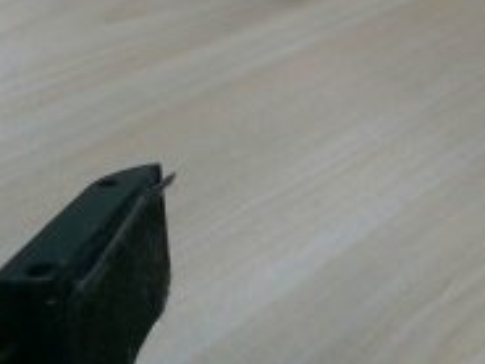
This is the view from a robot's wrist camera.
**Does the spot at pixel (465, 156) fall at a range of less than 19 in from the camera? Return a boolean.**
true

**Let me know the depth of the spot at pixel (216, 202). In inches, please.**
7.3

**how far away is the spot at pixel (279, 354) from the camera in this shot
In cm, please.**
15.8

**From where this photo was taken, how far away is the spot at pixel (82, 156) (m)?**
0.191

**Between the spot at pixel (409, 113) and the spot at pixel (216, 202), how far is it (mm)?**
85

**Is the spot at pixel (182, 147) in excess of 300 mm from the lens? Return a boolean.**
false

